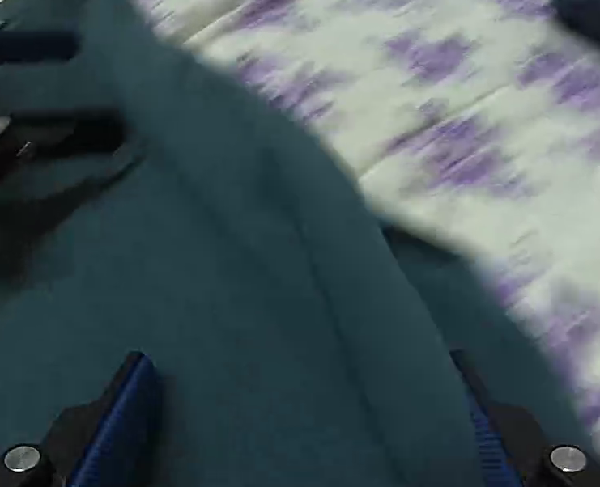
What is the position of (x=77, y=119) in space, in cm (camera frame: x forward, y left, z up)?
(16.4, 8.1, 4.5)

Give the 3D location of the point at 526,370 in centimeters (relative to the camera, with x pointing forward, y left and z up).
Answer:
(12.4, -6.2, -3.5)

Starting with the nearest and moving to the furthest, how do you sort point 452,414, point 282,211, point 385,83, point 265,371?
1. point 452,414
2. point 265,371
3. point 282,211
4. point 385,83

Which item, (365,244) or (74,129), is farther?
(74,129)

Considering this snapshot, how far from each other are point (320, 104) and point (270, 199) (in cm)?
8.5

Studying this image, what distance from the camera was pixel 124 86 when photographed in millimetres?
191

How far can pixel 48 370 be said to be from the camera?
0.422 ft

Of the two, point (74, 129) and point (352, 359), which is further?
point (74, 129)

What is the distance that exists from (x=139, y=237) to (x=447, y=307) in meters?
0.097

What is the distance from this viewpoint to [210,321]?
134mm

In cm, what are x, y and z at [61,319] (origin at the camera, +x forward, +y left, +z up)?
(13.8, 7.2, -2.4)

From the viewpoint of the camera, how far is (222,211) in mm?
153

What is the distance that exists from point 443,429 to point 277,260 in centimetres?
6.6

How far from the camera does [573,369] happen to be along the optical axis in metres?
0.129

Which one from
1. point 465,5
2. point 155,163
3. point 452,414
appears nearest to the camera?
point 452,414

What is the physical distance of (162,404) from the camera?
12.1 cm

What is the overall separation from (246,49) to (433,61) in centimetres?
9.9

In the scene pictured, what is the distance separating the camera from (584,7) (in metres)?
0.232

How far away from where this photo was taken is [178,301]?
13.8 centimetres

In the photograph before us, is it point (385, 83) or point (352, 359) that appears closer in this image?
point (352, 359)

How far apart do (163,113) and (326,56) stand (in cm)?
10.4

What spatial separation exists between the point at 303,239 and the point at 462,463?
7.5cm

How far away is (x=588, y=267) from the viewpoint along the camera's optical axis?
0.499 feet
